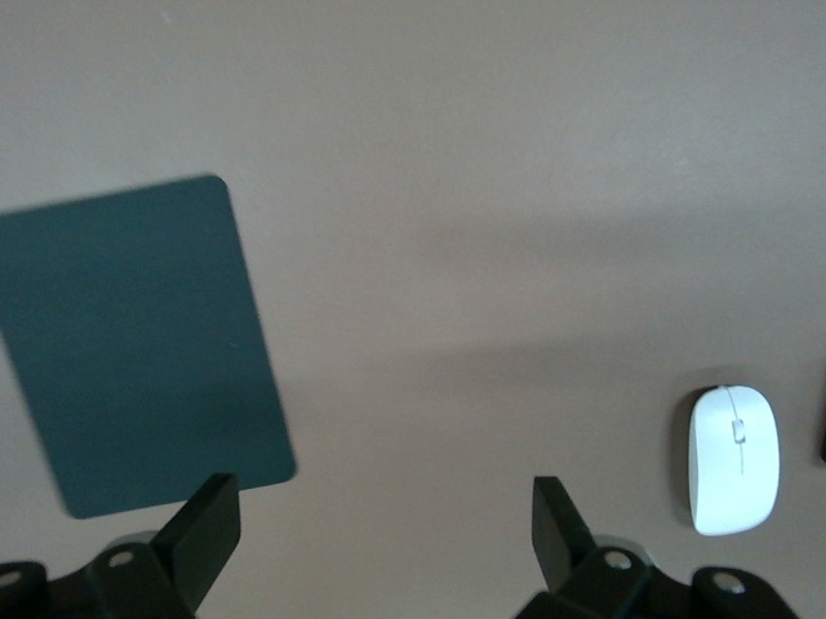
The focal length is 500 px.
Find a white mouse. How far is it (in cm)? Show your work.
Pixel: (732, 439)
Endpoints: (689, 460), (778, 460)
Span in pixels = 778 - 689 = 89 px
Physical span ≈ 5.9 cm
Depth = focal length · physical span / span in pixels = 500 · 5.9 / 89 = 33.1 cm
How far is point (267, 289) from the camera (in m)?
0.318
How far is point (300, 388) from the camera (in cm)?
33.2
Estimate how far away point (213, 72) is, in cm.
29.2
